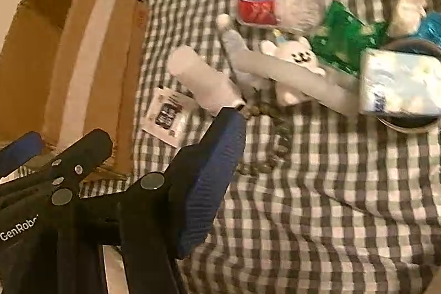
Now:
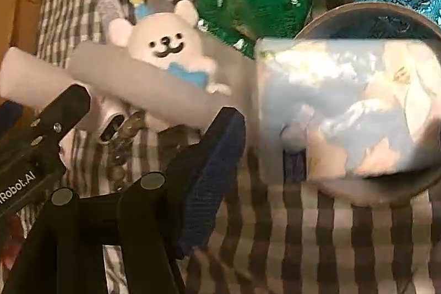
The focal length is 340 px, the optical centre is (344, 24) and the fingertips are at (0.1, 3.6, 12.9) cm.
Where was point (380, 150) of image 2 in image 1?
[417, 100]
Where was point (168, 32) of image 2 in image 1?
[302, 50]
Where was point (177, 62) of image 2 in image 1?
[306, 67]
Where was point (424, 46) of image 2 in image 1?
[436, 60]
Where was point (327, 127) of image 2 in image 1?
[394, 87]
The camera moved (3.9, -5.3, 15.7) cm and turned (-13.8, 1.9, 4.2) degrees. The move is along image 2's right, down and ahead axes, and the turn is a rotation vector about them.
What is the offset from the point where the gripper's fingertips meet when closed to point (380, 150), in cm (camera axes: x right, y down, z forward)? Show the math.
In image 1: (417, 100)
Lens distortion: small
With the camera's turn undone = (417, 100) rotated by (13.8, -1.9, -4.2) degrees = (406, 12)
Shift in y = 12 − 150 = -138 px
Pixels from centre = 12 − 24 = -12 px
Depth = (focal length × move down − pixels from centre × move ahead) / shift = (340 × (-5.3) − (-12) × 15.7) / (-138) = (-1802 − (-188.4)) / (-138) = -1613.6 / (-138) = 11.7 cm
Right of the camera ≈ 1.3 cm
Down from the camera ≈ 4.6 cm
Offset = (right, down, depth) − fingertips = (1.3, 4.6, 11.7) − (0.1, 3.6, 12.9) = (1.2, 1.0, -1.2) cm
Is that point where the fingertips would close? yes
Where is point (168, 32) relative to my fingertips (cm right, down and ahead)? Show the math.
In image 1: (302, 50)
Lens distortion: too large to triangulate
Estimated depth ≈ 15.8 cm
Right of the camera ≈ -9.0 cm
Down from the camera ≈ 0.4 cm
Offset = (right, down, depth) − fingertips = (-9.0, 0.4, 15.8) − (0.1, 3.6, 12.9) = (-9.1, -3.2, 2.9) cm
Is that point where the fingertips would close? no
